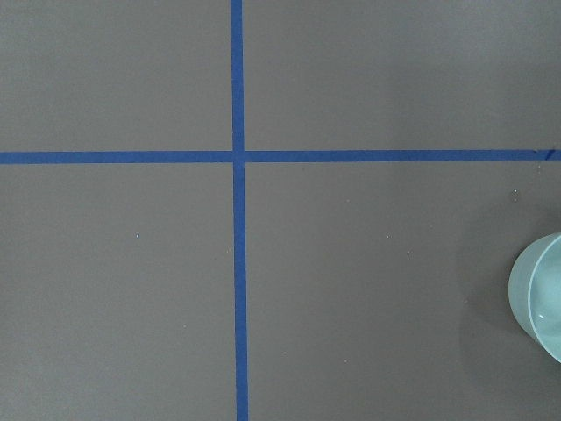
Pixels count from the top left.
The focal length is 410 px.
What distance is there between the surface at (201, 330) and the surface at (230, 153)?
15.6 centimetres
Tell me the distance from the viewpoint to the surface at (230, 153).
35.7 centimetres
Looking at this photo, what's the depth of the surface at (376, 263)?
36.4 centimetres
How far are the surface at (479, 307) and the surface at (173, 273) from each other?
27.7 centimetres
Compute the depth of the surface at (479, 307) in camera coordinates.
36.9 centimetres
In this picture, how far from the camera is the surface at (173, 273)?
35.4 centimetres
